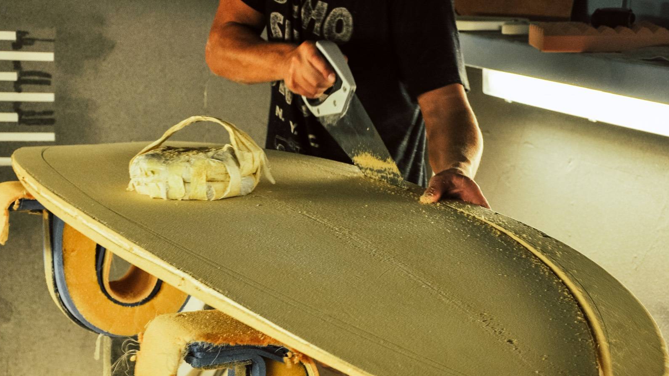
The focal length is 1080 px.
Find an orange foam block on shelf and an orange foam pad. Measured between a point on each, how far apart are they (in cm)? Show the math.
Orange foam block on shelf: at (595, 37), depth ~ 257.4 cm
Orange foam pad: at (182, 334), depth ~ 181.4 cm
Difference across the image ~ 109.0 cm
Depth difference = 257.4 - 181.4 = 76.0 cm
Distance = sqrt(difference across the image**2 + depth difference**2) = sqrt(109.0**2 + 76.0**2) = 132.9 cm
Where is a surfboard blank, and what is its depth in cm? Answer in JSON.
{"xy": [381, 288], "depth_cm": 183.1}
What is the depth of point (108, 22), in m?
3.583
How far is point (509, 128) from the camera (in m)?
3.335
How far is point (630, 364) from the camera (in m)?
1.725
